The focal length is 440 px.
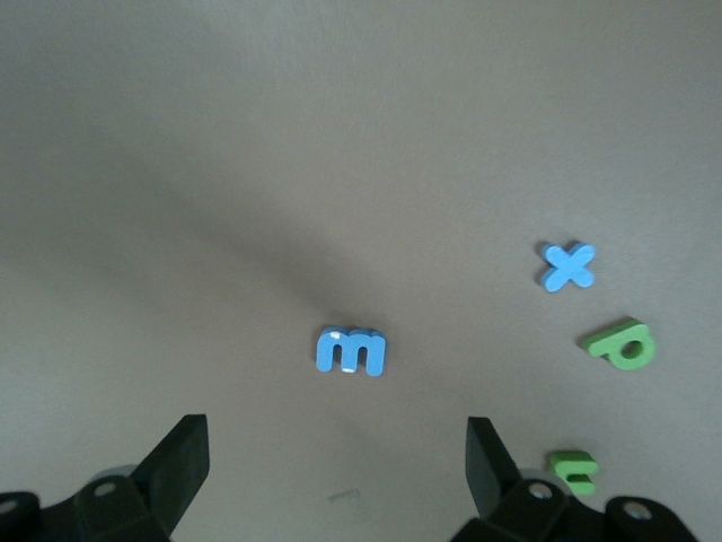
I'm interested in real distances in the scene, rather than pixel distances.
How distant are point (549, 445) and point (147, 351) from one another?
0.784 feet

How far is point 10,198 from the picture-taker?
22.6 cm

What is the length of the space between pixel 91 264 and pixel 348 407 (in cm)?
16.1

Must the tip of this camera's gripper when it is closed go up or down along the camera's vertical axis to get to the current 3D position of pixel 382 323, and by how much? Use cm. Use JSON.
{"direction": "up", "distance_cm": 3.6}

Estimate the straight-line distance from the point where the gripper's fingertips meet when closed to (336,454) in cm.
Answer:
10.5

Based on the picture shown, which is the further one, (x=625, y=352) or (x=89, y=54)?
(x=625, y=352)

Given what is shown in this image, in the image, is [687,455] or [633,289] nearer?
[633,289]

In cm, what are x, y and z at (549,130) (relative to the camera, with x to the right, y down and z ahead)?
(9.0, -7.1, 21.1)

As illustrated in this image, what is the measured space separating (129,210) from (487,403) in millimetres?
222

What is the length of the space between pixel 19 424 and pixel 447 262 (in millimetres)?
269

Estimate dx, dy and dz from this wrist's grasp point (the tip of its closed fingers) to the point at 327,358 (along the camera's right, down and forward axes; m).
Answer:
(-0.010, -0.017, 0.073)

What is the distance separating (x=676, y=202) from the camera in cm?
21.8

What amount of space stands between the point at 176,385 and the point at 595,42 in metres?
0.280

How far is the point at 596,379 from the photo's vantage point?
24.4 centimetres

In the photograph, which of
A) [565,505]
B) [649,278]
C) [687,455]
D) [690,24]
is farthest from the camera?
[687,455]

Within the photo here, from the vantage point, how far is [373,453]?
25.9cm

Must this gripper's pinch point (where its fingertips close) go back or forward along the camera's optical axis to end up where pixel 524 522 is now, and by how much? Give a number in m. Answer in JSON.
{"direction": "back", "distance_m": 0.072}

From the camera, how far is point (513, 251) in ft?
0.745

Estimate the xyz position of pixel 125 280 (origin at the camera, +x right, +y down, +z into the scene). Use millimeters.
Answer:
(-129, 3, 236)

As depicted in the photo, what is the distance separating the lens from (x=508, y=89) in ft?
0.680

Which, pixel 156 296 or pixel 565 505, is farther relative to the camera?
pixel 156 296

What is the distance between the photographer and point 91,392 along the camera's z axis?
9.96 inches

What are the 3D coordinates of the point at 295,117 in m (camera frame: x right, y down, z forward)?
(-0.034, -0.077, 0.213)

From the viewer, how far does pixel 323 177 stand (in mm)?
220

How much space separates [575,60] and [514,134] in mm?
42

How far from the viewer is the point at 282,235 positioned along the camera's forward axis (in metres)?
0.228

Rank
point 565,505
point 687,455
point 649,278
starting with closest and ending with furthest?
1. point 565,505
2. point 649,278
3. point 687,455
